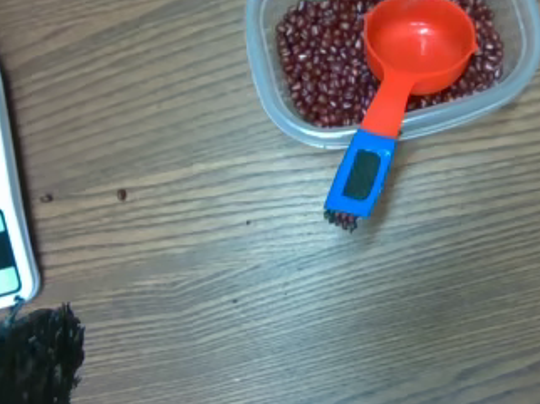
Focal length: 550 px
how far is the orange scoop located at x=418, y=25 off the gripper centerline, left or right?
41 mm to the right or so.
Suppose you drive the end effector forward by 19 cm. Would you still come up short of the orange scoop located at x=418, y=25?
yes
